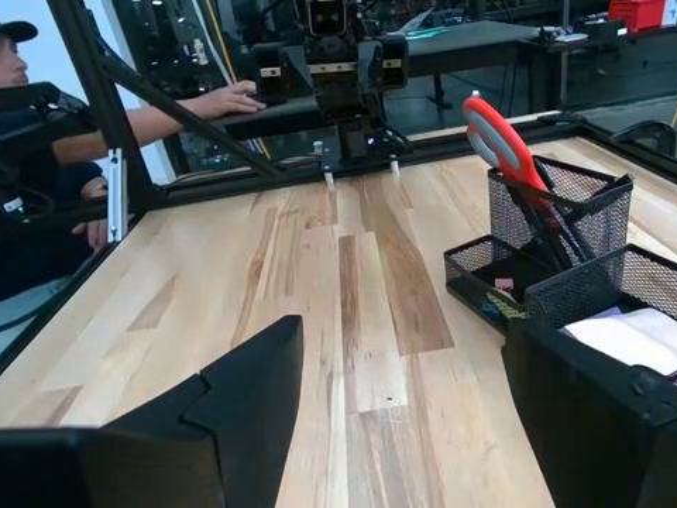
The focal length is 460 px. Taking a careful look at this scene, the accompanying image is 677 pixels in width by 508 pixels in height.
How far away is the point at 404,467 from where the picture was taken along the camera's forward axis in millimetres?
265

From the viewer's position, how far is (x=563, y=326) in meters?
0.331

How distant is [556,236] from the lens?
0.351 meters

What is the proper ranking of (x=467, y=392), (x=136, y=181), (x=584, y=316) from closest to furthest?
(x=467, y=392)
(x=584, y=316)
(x=136, y=181)

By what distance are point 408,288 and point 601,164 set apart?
1.243 feet

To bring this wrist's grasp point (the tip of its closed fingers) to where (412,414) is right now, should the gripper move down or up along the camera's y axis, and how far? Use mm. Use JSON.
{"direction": "down", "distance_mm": 86}

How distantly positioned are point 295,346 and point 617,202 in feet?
1.027

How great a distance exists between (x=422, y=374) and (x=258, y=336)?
0.858ft

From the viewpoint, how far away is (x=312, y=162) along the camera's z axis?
0.779 metres

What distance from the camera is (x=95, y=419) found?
0.355 m

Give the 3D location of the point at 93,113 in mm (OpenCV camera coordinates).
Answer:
(-365, -210, 702)

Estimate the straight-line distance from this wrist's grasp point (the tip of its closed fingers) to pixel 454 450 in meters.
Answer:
0.194

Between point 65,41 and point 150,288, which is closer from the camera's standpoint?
point 150,288

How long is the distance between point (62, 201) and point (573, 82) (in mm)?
3518

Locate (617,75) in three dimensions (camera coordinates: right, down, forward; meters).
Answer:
(2.037, -1.305, 3.191)

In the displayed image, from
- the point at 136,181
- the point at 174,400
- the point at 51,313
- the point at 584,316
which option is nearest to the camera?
the point at 174,400

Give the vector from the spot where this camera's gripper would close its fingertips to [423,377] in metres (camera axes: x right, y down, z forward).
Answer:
(0.045, 0.071, 0.220)

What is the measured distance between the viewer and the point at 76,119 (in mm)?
750

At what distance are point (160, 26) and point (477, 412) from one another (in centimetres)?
331.7

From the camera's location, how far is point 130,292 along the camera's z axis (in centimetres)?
53.0

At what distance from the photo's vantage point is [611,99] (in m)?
3.283

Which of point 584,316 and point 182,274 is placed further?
point 182,274

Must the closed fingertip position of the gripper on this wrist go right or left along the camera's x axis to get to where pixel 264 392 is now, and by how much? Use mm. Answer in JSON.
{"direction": "left", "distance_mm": 30}

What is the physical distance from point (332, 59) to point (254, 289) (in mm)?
287

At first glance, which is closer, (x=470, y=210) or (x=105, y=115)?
(x=470, y=210)

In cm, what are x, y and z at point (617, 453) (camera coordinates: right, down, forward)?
(4.0, 2.9, 6.3)

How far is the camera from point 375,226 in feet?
1.870
